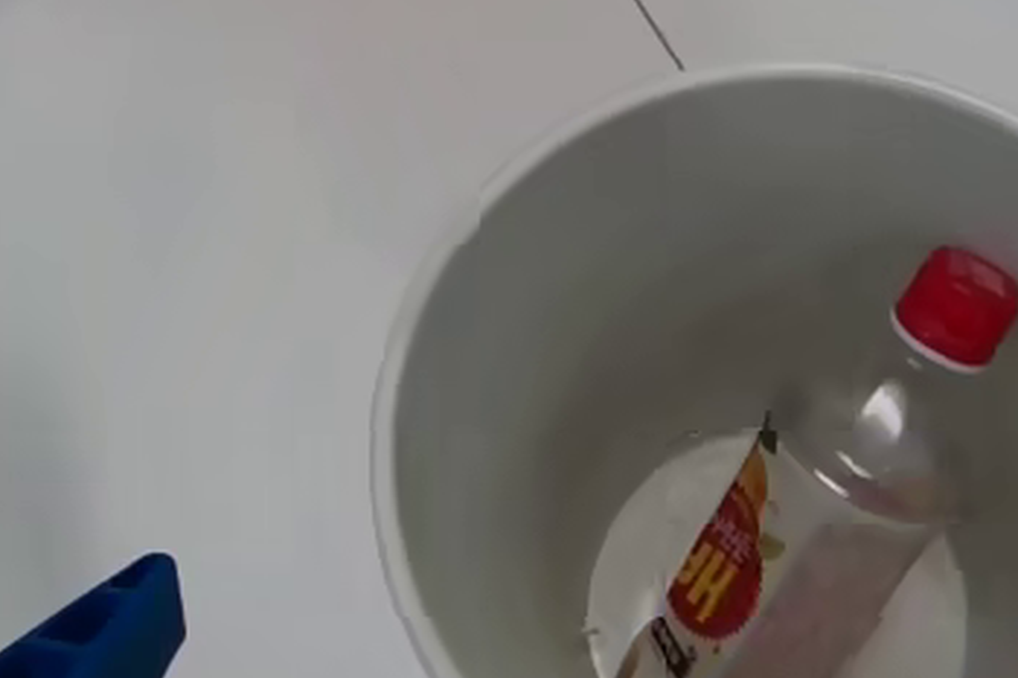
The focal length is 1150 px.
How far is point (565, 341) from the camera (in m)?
0.372
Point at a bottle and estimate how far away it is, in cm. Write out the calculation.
Location: (830, 507)
Endpoints: (745, 456), (906, 571)
Apparent span = √((906 − 745)² + (571 − 456)²) = 198 px
Real span ≈ 6.0 cm
Distance = focal length × real span / apparent span = 1150 × 6.0 / 198 = 34.8 cm
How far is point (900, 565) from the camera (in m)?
0.351
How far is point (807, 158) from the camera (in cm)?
34.2
